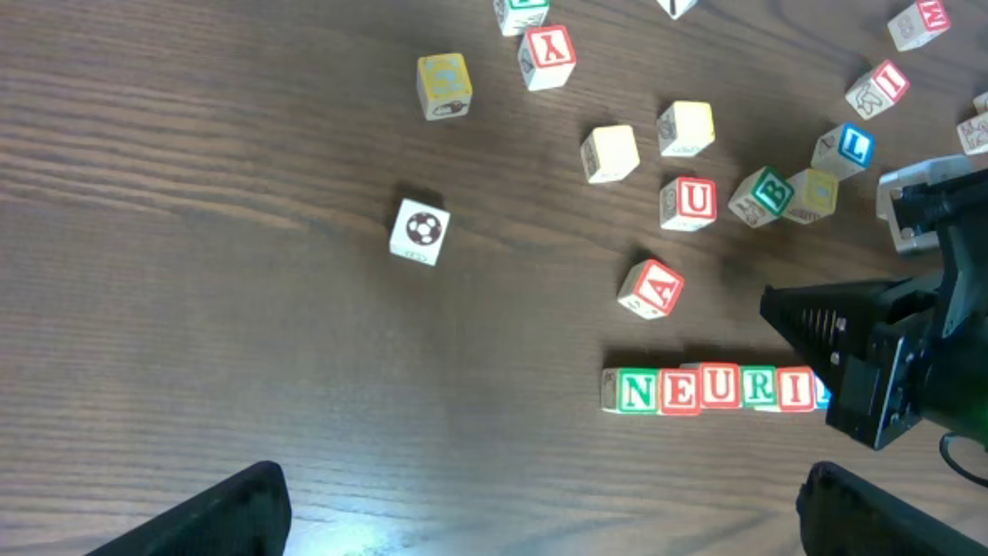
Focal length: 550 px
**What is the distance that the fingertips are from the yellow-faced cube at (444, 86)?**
12.6 inches

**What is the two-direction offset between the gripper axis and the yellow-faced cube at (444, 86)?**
left by 2.5 inches, then up by 1.7 inches

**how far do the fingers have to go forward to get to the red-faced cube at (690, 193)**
12.4 inches

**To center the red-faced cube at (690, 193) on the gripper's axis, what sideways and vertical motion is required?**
right by 4.2 inches, then down by 1.1 inches

